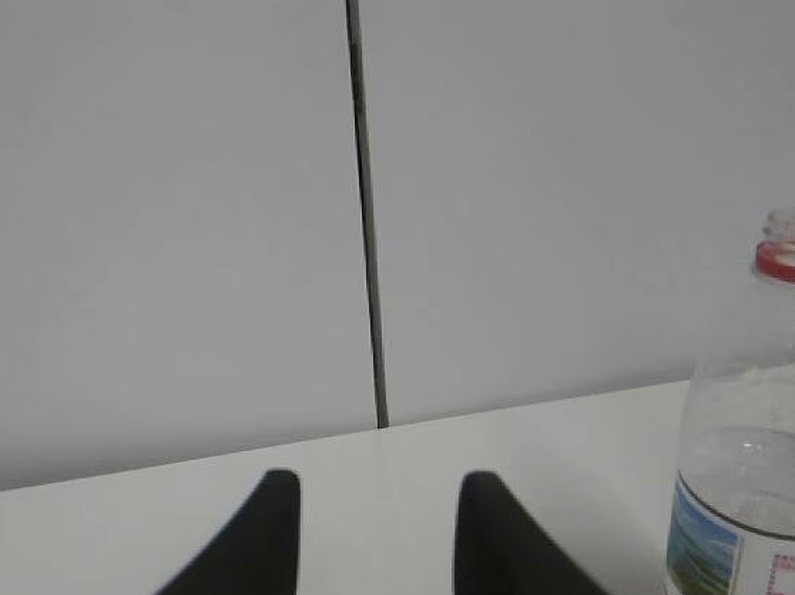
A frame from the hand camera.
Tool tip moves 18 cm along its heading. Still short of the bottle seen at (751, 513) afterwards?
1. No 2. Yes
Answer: 1
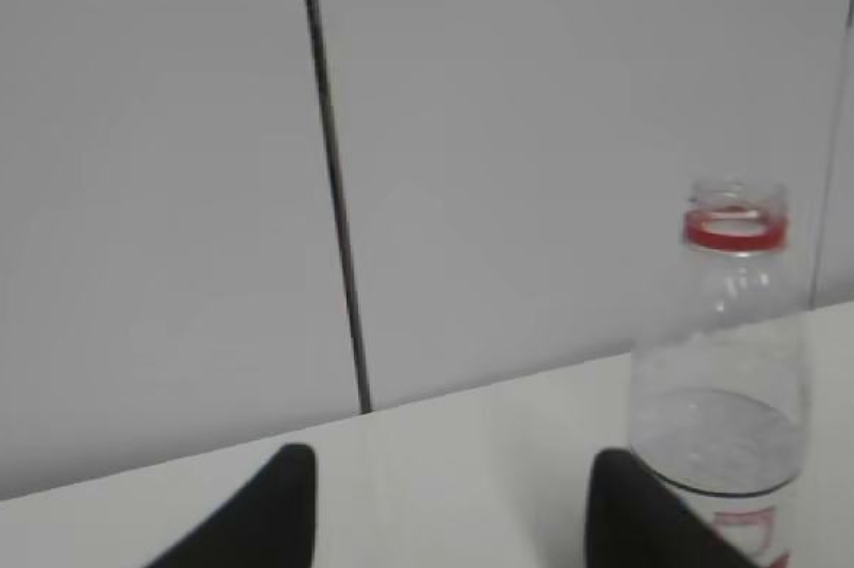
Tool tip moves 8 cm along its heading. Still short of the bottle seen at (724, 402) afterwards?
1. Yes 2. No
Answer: 1
